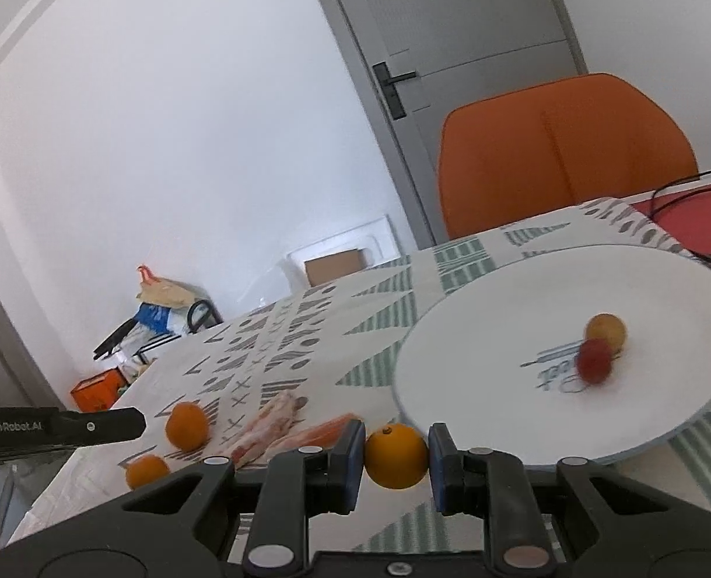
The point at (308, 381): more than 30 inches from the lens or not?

No.

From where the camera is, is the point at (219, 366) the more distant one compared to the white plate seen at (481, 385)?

Yes.

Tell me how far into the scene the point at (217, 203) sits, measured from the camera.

73.2 inches.

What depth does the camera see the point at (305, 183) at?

69.9 inches.

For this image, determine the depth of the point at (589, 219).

17.1 inches.

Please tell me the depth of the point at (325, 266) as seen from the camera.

73.1 inches.

